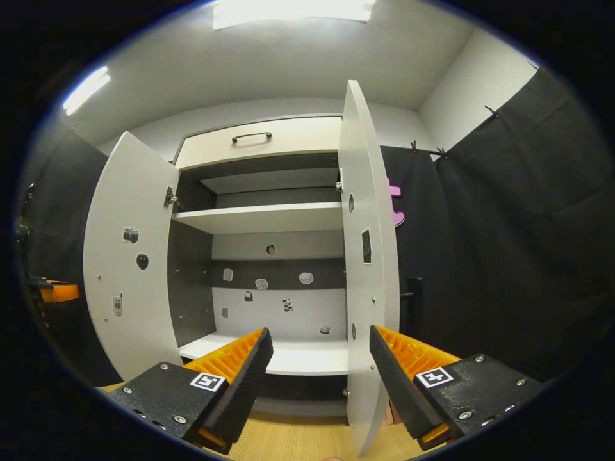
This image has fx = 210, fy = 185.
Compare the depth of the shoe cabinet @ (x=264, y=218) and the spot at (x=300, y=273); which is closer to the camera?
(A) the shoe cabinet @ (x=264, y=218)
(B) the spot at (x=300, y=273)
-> A
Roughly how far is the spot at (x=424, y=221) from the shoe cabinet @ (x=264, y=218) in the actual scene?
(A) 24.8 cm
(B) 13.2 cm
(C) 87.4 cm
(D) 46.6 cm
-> C
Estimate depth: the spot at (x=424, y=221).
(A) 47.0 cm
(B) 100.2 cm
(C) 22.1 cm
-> B
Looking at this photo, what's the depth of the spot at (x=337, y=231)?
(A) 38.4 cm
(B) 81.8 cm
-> B
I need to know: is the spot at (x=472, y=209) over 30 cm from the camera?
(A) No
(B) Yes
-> B
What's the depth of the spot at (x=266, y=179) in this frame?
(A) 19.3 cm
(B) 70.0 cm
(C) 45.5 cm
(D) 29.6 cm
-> B
